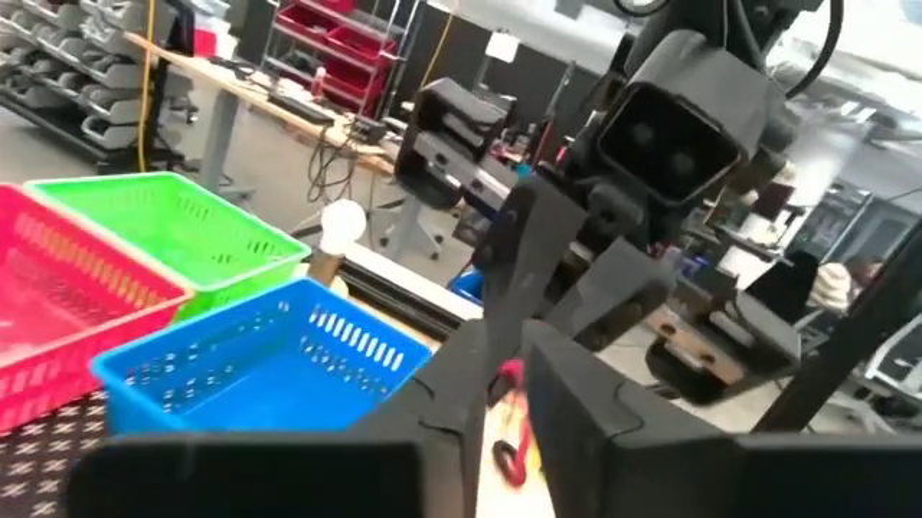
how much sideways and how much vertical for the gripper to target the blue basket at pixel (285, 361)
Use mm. left by 137 mm, then down by 122 mm
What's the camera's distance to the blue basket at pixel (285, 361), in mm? 329 mm
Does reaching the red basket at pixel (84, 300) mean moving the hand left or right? left
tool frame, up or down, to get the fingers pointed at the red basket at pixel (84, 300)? down
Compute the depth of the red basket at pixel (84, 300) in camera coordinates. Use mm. 288 mm
